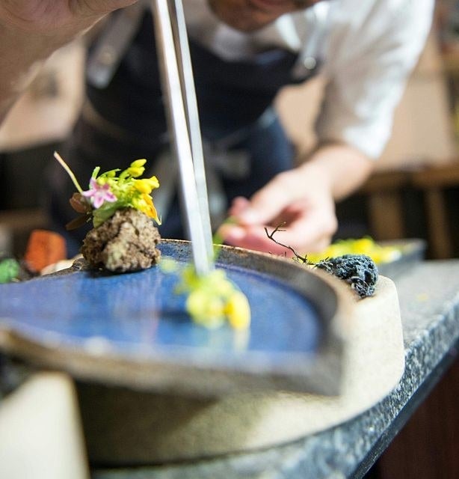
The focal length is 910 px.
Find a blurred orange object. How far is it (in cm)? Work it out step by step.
Location: (44, 249)
Edges: (26, 263), (61, 236)
Apparent size = √((61 - 26)² + (263 - 236)²) = 44 px
Real size ≈ 4.2 cm
Distance = focal length × real size / apparent size = 910 × 4.2 / 44 = 86.9 cm
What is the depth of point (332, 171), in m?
1.21
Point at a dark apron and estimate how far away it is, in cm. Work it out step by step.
Location: (144, 120)
Edges: (63, 152), (315, 71)
Apparent size = √((315 - 63)² + (152 - 71)²) = 265 px
Real size ≈ 35.7 cm
Distance = focal length × real size / apparent size = 910 × 35.7 / 265 = 122.6 cm
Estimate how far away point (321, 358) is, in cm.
57.3
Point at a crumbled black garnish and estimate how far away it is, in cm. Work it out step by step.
Location: (353, 272)
Edges: (321, 260), (375, 281)
Apparent size = √((375 - 321)² + (281 - 260)²) = 58 px
Real size ≈ 4.5 cm
Distance = focal length × real size / apparent size = 910 × 4.5 / 58 = 70.6 cm
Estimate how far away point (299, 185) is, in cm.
110.2
